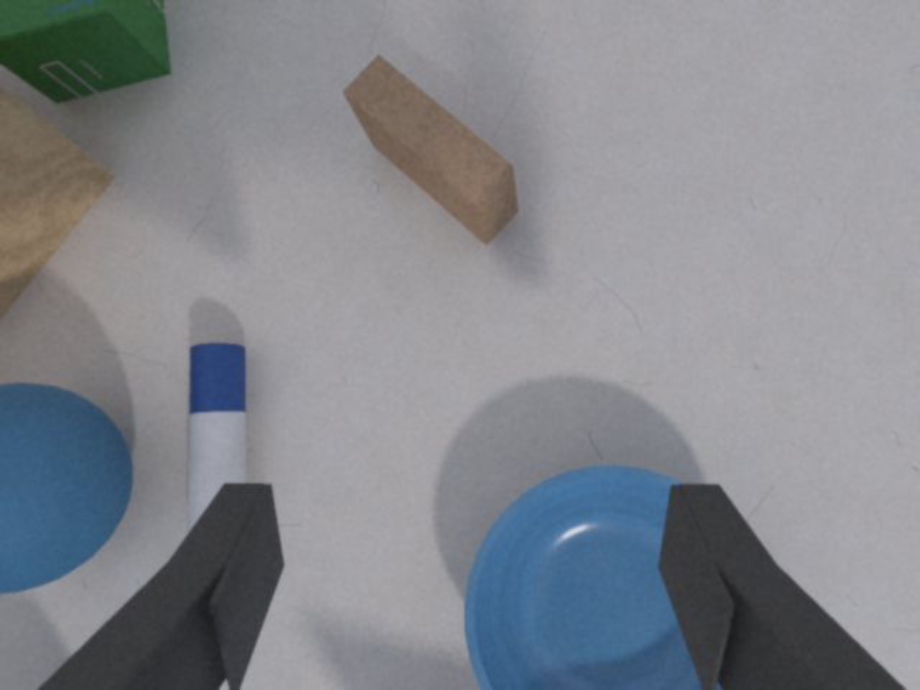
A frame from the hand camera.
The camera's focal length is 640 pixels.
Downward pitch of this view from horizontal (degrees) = 78
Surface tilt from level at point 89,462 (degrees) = 77
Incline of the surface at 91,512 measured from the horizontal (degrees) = 78
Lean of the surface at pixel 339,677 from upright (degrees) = 90
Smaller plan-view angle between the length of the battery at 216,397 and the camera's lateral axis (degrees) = 86
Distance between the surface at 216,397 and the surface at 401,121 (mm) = 107
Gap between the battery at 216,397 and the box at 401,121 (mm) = 84
